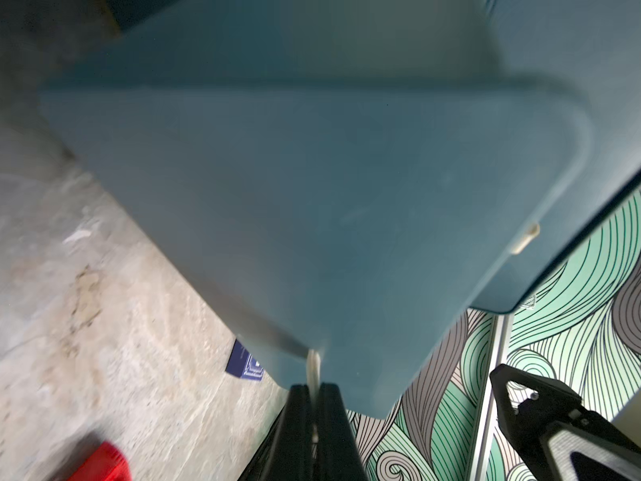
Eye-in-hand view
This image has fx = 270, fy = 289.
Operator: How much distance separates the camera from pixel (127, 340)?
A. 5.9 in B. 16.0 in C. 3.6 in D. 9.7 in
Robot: A. 5.9 in
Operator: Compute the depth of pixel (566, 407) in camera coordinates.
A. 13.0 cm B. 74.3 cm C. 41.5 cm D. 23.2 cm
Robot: D. 23.2 cm
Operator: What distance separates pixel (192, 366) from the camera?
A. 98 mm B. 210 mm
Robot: B. 210 mm
